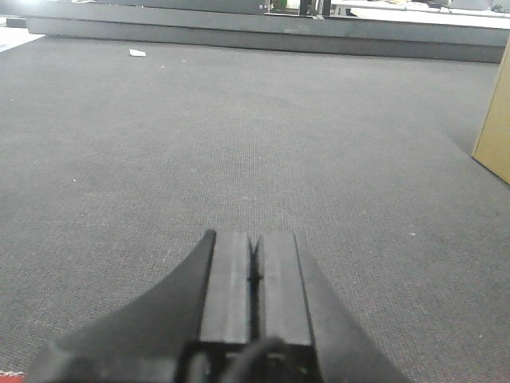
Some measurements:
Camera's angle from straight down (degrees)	59
